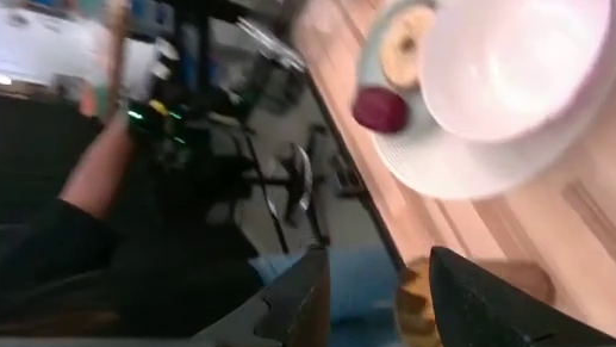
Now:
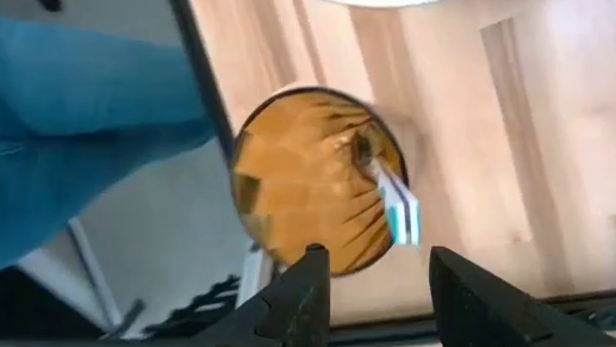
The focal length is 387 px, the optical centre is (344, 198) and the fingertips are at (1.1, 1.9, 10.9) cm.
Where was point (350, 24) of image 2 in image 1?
[476, 213]
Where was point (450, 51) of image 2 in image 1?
[547, 214]
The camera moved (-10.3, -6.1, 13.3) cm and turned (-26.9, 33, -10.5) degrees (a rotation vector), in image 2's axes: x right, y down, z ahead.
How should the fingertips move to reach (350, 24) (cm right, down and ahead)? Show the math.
Match in image 1: (476, 213)
Lens distortion: small
Corrected for the turn = (476, 213) rotated by (26.9, -33, 10.5) degrees = (258, 22)
Parallax in x = 258 - 350 = -92 px
Pixels from centre = 258 - 344 = -86 px
Depth = (focal length * move right - pixels from centre * move ahead) / parallax = (387 * (-10.3) - (-86) * 13.3) / (-92) = (-3986.1 - (-1143.8)) / (-92) = -2842.3 / (-92) = 30.9 cm
Right of the camera = (x - centre x) * depth / focal length = (350 - 344) * 30.9 / 387 = 0.5 cm
Down from the camera = (y - centre y) * depth / focal length = (24 - 198) * 30.9 / 387 = -13.9 cm
From the fingertips = (right, down, depth) - fingertips = (0.5, -13.9, 30.9) - (1.1, 1.9, 10.9) = (-0.6, -15.8, 20.0) cm
Between the fingers? no
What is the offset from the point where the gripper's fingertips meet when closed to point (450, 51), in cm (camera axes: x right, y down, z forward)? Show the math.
Match in image 1: (547, 214)
Lens distortion: small
Corrected for the turn = (547, 214) rotated by (26.9, -33, 10.5) degrees = (322, 43)
Parallax in x = 322 - 450 = -128 px
Pixels from centre = 322 - 344 = -22 px
Depth = (focal length * move right - pixels from centre * move ahead) / parallax = (387 * (-10.3) - (-22) * 13.3) / (-128) = (-3986.1 - (-292.6)) / (-128) = -3693.5 / (-128) = 28.9 cm
Right of the camera = (x - centre x) * depth / focal length = (450 - 344) * 28.9 / 387 = 7.9 cm
Down from the camera = (y - centre y) * depth / focal length = (51 - 198) * 28.9 / 387 = -11.0 cm
From the fingertips = (right, down, depth) - fingertips = (7.9, -11.0, 28.9) - (1.1, 1.9, 10.9) = (6.8, -12.9, 18.0) cm
Between the fingers? no
